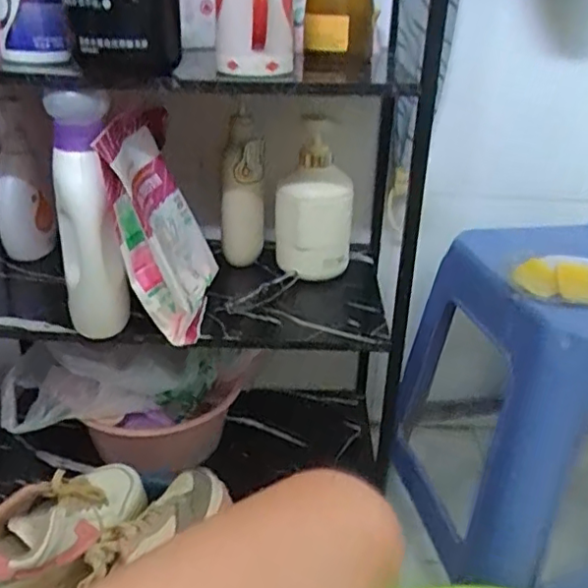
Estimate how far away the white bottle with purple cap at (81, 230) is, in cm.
64.1
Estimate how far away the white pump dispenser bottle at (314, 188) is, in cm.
82.9
